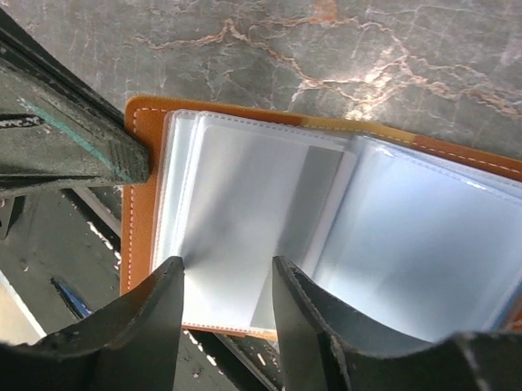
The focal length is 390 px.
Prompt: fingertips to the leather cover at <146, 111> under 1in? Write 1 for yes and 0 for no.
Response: 0

